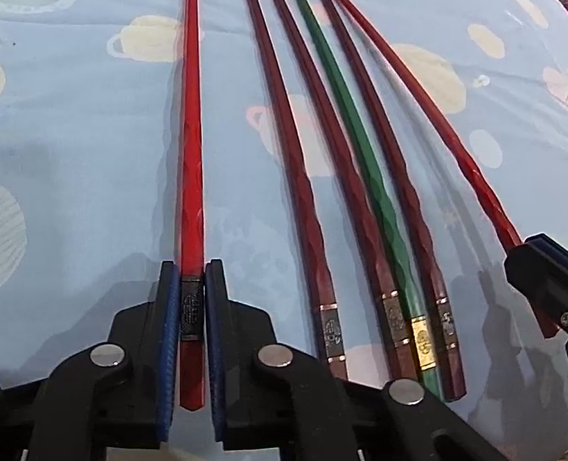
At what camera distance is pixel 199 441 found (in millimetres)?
118

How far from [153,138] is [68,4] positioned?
0.304ft

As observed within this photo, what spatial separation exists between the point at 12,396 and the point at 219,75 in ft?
0.497

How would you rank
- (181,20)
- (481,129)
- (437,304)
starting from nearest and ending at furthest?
(437,304)
(181,20)
(481,129)

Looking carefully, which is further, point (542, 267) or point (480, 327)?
point (480, 327)

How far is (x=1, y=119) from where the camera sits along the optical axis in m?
0.135

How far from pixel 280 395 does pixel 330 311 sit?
0.070 meters

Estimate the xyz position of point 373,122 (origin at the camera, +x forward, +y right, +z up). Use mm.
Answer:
(191, 43, 48)

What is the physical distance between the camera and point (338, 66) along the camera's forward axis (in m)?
0.196

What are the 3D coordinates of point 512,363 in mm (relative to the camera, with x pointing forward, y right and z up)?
(164, 104, -61)

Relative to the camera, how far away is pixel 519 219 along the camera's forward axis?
199 mm

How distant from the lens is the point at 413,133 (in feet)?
0.645

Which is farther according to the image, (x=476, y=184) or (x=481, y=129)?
(x=481, y=129)

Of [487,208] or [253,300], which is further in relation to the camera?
[487,208]

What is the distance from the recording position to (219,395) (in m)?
0.078

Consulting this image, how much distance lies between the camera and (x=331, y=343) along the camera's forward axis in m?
0.141

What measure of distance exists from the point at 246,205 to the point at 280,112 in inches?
1.85

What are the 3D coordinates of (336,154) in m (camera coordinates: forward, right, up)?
(0.175, 0.022, 0.031)

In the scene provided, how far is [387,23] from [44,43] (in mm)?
192

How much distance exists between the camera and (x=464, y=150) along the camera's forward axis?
0.635ft

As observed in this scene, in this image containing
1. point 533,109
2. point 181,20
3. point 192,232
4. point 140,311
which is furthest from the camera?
point 533,109

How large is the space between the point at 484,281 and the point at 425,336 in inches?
1.81

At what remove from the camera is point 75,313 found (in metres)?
0.120
